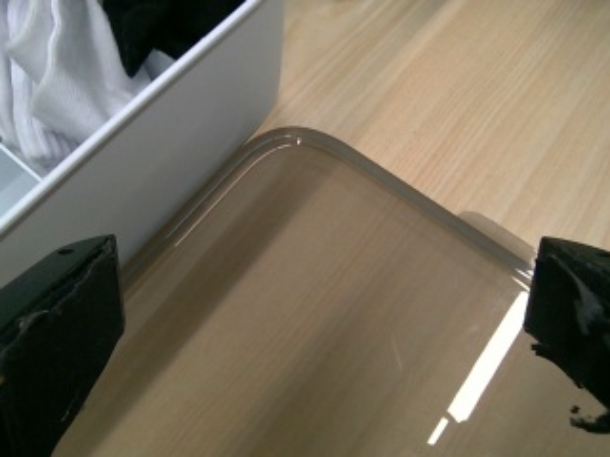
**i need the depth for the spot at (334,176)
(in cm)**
19.5 cm

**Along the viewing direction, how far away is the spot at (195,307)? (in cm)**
17.0 cm

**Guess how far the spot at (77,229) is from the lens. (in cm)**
12.4 cm

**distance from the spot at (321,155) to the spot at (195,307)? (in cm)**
9.1 cm

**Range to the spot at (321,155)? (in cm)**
19.9 cm

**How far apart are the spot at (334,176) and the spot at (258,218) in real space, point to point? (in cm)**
4.1 cm

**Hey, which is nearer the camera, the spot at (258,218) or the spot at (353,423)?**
the spot at (353,423)

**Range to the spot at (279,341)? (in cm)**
16.6 cm

